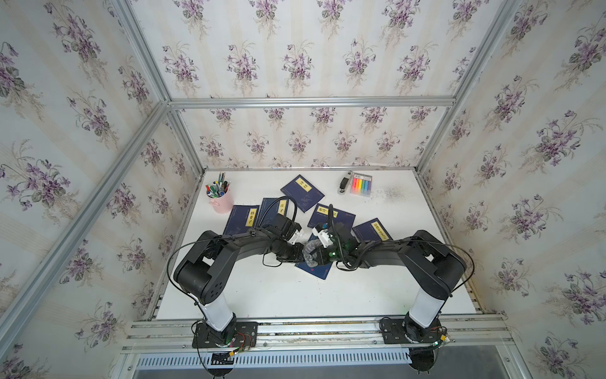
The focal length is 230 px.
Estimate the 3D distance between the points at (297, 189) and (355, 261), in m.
0.529
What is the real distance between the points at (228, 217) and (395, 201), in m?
0.786
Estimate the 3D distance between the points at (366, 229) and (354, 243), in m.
0.282
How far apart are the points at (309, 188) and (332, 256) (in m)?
0.419
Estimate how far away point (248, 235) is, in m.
0.607
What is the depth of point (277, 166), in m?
1.264
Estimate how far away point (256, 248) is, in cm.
61.8
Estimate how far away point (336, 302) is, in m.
0.818
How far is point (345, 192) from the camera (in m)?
1.142
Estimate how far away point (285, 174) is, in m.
1.282
